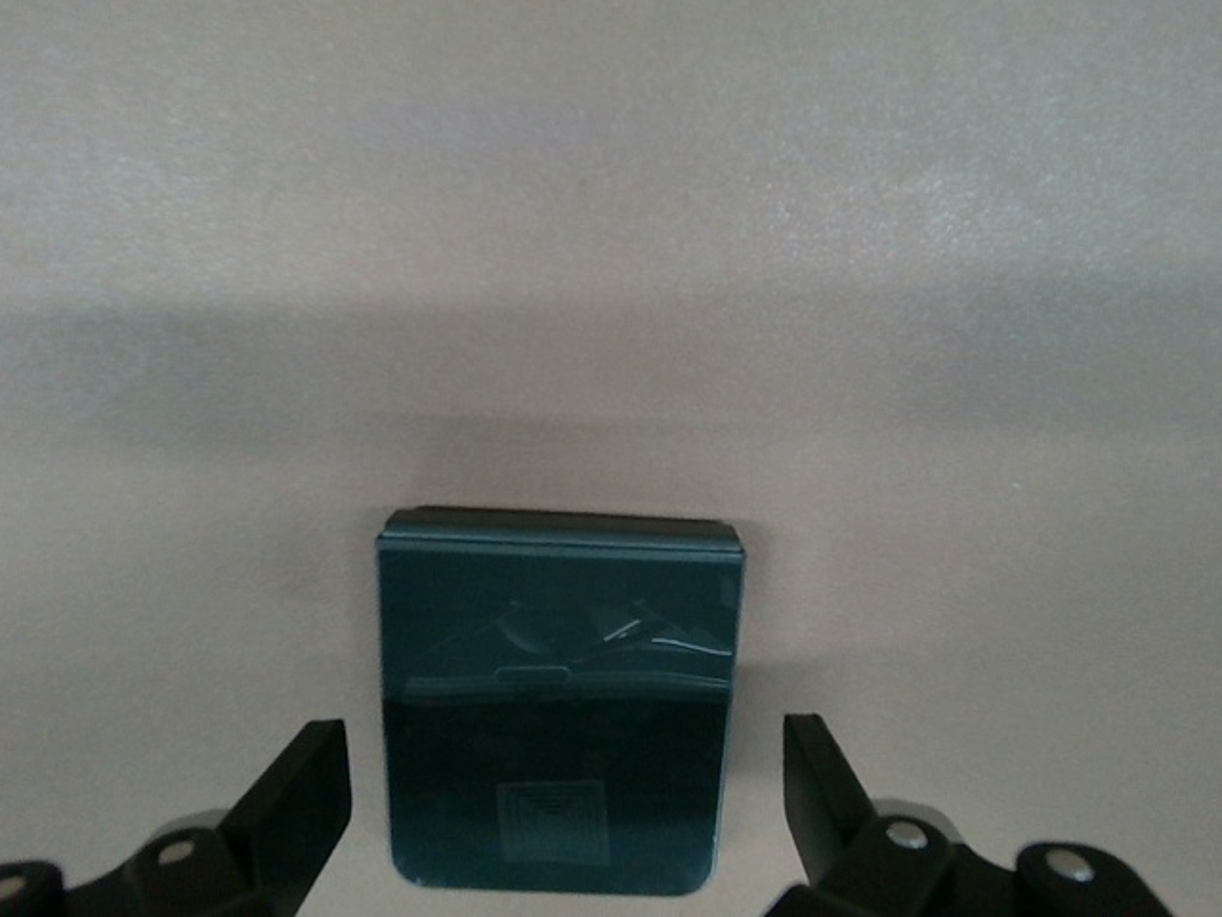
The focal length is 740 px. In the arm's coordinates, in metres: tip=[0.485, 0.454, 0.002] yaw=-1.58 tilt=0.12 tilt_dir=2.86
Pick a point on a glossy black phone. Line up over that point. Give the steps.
Glossy black phone: at (558, 650)
Where the gripper would land: (566, 730)
Gap right in the image ≈ 0.000 m
Gap up in the image ≈ 0.029 m
Image right, in the arm's axes = (cos(yaw), sin(yaw)) = (cos(-1.58), sin(-1.58)) = (-0.009, -1.000)
Image up, in the arm's axes = (-sin(yaw), cos(yaw)) = (1.000, -0.009)
Move = gap right × image right + gap up × image up = 0.000 × (-0.009, -1.000) + 0.029 × (1.000, -0.009) = (0.029, 0.000) m
Target = tip + move = (0.485, 0.454) + (0.029, 0.000) = (0.514, 0.454) m
Length of the move = √(0.029² + 0.000²) = 0.029 m
Lined up before moving (within 0.02 m)? 0.029 ≥ 0.02, so no
